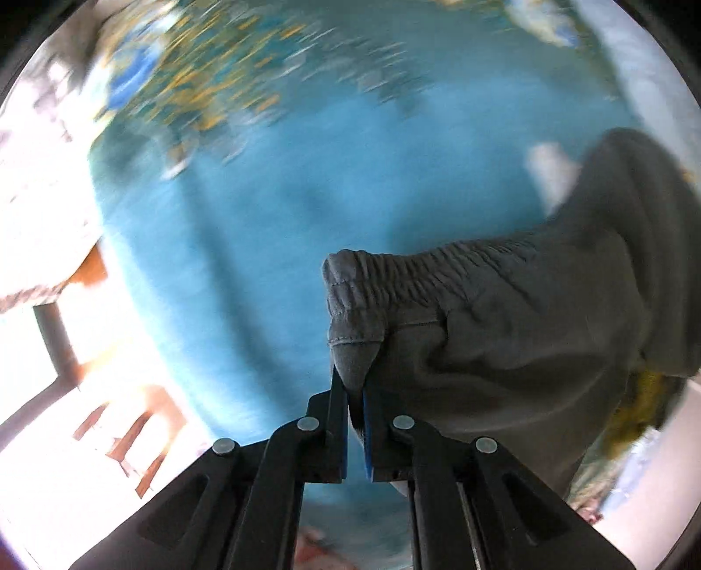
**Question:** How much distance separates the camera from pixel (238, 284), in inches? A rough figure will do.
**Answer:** 6 inches

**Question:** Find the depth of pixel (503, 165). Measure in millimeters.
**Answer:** 152 millimeters

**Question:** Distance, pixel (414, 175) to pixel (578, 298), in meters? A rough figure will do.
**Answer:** 0.13 meters

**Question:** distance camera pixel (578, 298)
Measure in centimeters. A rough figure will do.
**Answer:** 13 centimeters

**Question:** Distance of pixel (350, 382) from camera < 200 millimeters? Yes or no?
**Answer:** yes

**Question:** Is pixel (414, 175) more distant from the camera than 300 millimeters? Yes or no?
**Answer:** no

